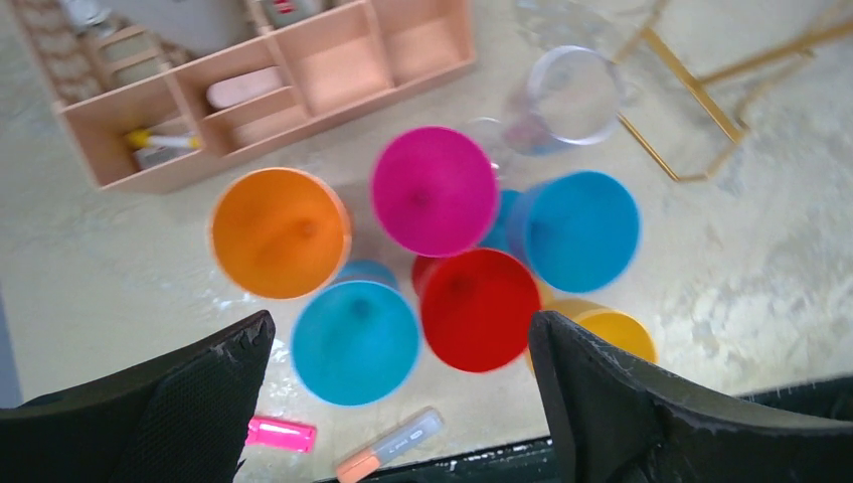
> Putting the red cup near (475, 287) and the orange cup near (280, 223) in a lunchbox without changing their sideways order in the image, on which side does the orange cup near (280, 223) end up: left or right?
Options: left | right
left
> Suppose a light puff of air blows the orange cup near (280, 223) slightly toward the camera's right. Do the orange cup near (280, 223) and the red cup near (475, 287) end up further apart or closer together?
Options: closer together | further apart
closer together
